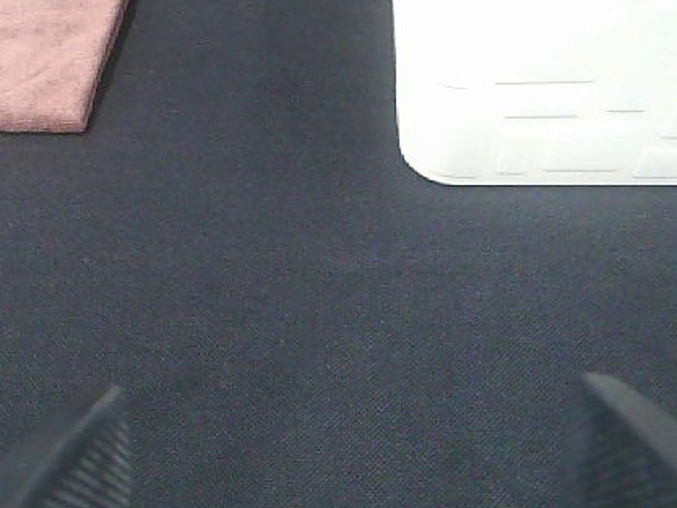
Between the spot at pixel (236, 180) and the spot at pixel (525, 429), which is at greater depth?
the spot at pixel (236, 180)
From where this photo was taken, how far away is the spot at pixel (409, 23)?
37.1cm
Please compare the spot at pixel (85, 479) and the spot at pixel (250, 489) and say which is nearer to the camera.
the spot at pixel (85, 479)
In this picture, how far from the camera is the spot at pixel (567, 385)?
38.1cm
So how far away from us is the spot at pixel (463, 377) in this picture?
38.5cm
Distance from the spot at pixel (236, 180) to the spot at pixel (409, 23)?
14.3cm
